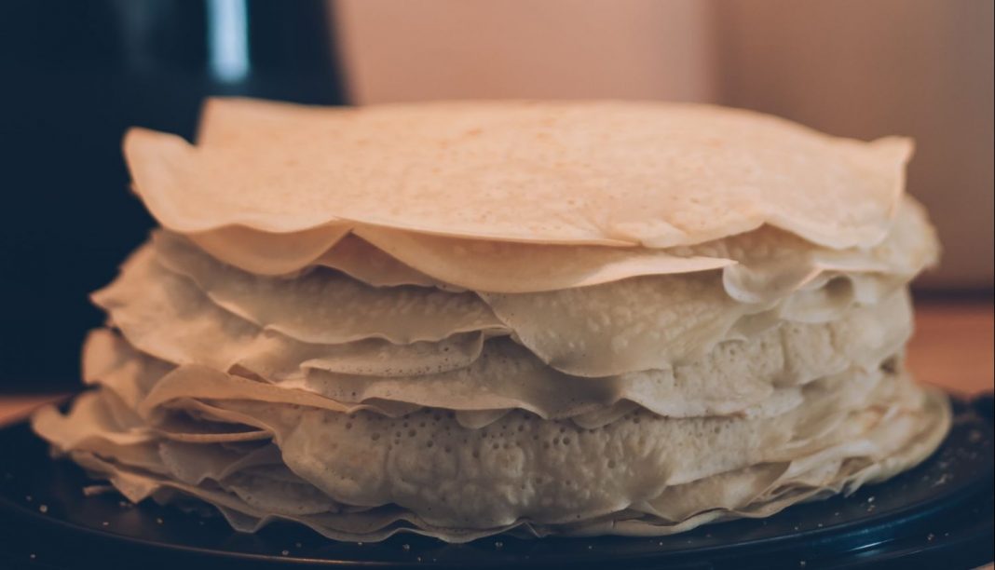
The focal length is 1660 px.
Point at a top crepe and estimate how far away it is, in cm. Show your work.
Location: (518, 171)
Edge pixels: (130, 165), (901, 183)
Span in pixels = sqrt((901 - 130)**2 + (183 - 165)**2) = 771 px
Actual span ~ 21.5 cm
Distance from the camera = focal length * actual span / span in pixels = 1660 * 21.5 / 771 = 46.3 cm
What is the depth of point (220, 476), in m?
0.437
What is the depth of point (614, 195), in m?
0.434
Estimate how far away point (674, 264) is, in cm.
41.8
